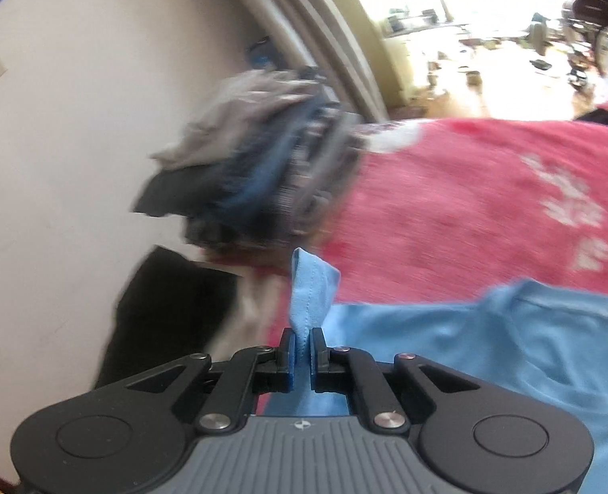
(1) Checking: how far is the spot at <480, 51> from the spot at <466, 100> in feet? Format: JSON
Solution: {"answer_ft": 3.4}
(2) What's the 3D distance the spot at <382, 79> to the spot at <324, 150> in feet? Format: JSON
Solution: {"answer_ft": 5.0}
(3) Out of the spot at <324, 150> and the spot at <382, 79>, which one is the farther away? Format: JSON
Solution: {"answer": "spot at <382, 79>"}
